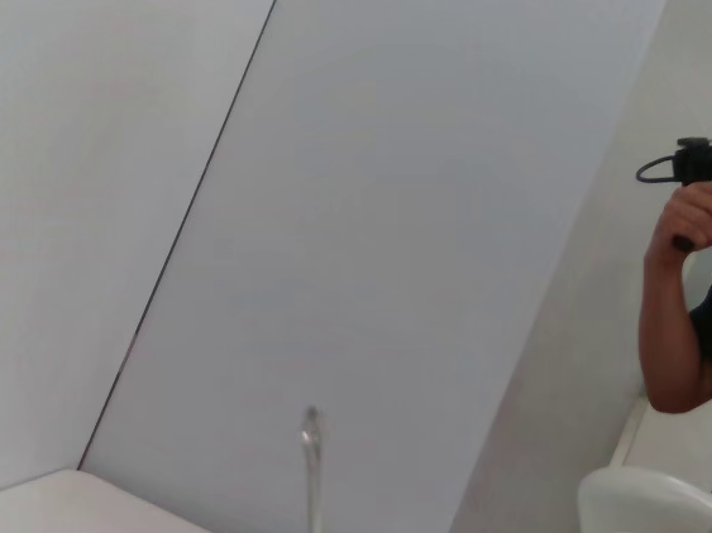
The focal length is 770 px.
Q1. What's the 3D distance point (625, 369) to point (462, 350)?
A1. 0.942 metres

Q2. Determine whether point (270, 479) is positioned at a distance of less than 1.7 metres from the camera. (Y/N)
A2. Y

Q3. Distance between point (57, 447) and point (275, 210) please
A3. 0.311 metres

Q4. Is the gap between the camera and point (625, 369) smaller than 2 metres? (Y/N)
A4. Y

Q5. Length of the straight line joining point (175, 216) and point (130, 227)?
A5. 0.083 metres

